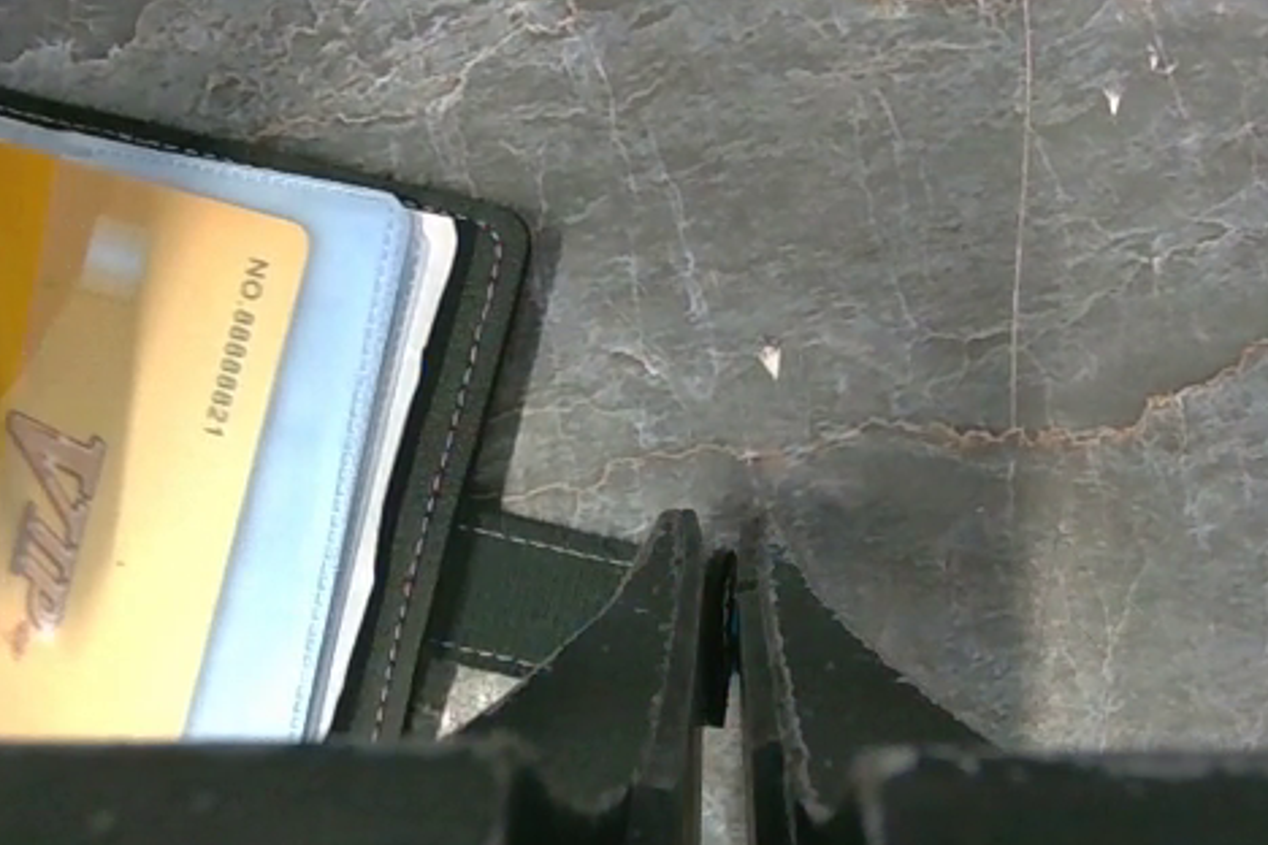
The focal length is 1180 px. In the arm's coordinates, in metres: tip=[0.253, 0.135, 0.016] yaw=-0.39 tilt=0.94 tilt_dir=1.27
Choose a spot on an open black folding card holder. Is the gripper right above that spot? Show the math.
Open black folding card holder: pixel (453, 399)
Where the gripper would land: (734, 528)
Offset right in the picture: about -0.037 m
Offset up in the picture: about 0.017 m
Picture right, in the arm's axes = (cos(yaw), sin(yaw)) = (cos(-0.39), sin(-0.39)) = (0.925, -0.380)
Picture up, in the arm's axes = (-sin(yaw), cos(yaw)) = (0.380, 0.925)
Move = offset right * picture right + offset up * picture up = -0.037 * (0.925, -0.380) + 0.017 * (0.380, 0.925) = (-0.028, 0.030) m
Target = tip + move = (0.253, 0.135) + (-0.028, 0.030) = (0.225, 0.165) m
Length of the move = sqrt((-0.028)^2 + 0.030^2) = 0.041 m
Lined up (within 0.02 m)? 0.041 >= 0.02, so no
